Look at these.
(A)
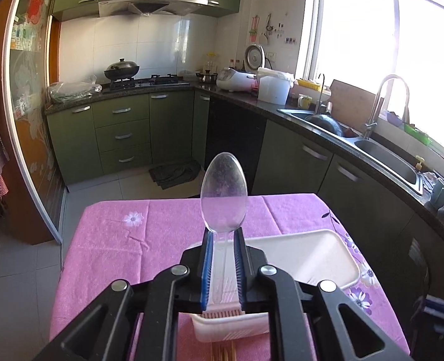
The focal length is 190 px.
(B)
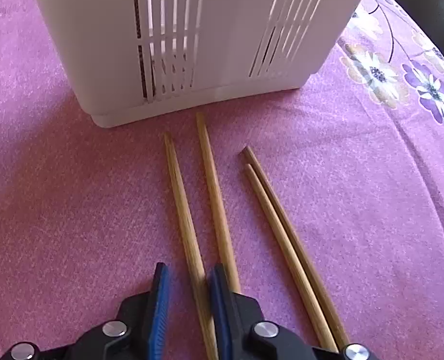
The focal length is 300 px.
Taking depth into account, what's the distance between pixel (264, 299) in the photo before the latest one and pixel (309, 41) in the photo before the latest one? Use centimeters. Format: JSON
{"value_cm": 172.9}
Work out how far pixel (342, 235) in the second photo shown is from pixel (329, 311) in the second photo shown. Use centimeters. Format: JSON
{"value_cm": 4.0}
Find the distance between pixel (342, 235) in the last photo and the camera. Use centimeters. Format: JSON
{"value_cm": 14.5}
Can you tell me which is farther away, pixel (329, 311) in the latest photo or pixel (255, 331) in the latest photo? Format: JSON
{"value": "pixel (329, 311) in the latest photo"}
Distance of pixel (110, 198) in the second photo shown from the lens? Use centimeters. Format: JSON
{"value_cm": 13.4}
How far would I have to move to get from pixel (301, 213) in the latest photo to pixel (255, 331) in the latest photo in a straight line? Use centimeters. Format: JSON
{"value_cm": 8.1}
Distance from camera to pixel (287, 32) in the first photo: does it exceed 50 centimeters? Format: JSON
{"value": true}
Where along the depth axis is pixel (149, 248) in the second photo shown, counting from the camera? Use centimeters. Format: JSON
{"value_cm": 12.8}
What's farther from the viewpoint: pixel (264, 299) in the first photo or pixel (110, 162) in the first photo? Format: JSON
{"value": "pixel (110, 162) in the first photo"}
